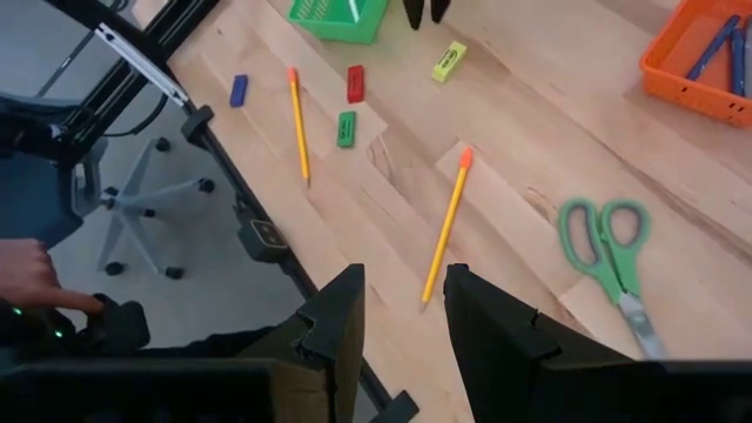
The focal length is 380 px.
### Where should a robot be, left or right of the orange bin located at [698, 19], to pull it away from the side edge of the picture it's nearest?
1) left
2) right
1

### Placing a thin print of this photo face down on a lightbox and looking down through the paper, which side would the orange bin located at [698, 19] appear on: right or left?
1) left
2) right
1

